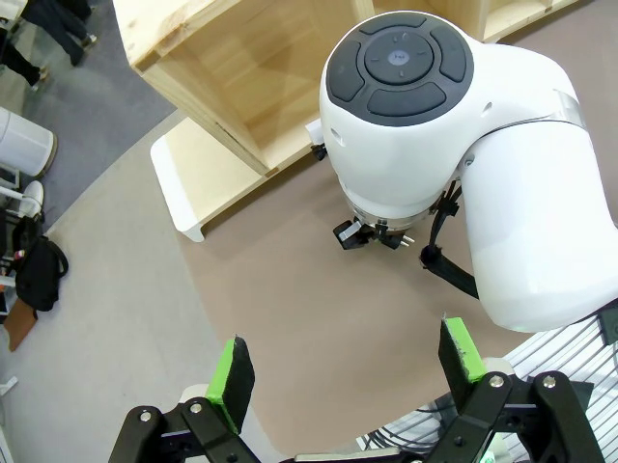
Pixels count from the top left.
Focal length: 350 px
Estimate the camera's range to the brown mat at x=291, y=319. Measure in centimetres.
~51.4 centimetres.
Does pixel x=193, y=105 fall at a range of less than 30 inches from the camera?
Yes.
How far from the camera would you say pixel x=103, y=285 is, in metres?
~1.647 metres.
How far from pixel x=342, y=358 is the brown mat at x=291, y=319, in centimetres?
~9.6 centimetres.
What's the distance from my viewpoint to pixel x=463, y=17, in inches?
~16.3 inches.
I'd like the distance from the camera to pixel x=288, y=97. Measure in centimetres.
~49.9 centimetres.
